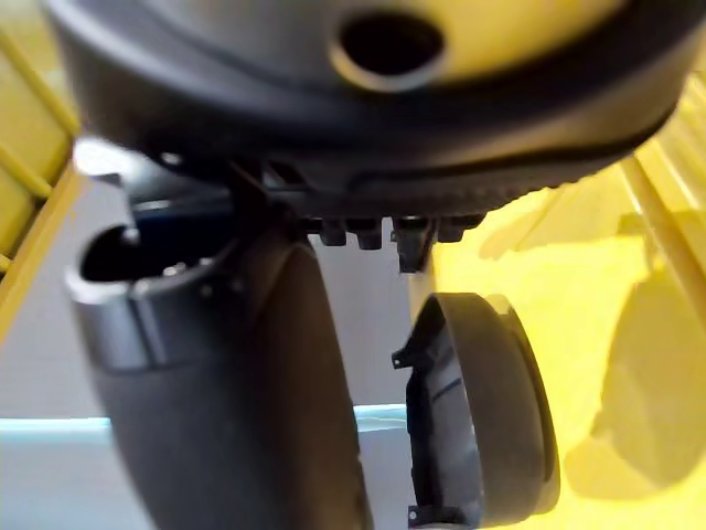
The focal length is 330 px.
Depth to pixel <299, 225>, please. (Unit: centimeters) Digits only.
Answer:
7.0
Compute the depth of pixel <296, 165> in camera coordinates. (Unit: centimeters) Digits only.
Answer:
5.8
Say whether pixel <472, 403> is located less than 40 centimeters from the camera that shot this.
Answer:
yes
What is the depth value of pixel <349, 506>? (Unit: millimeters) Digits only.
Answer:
82
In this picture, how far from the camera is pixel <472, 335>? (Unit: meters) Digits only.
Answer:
0.200
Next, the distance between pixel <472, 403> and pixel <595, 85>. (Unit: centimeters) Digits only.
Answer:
16.5
